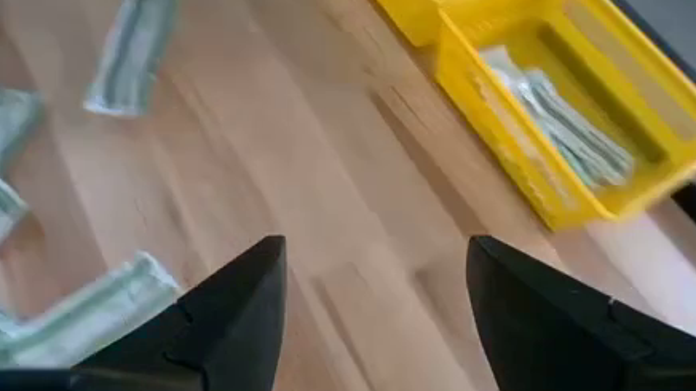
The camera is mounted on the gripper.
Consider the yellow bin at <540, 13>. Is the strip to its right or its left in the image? left
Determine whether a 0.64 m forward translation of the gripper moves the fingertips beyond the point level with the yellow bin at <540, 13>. yes
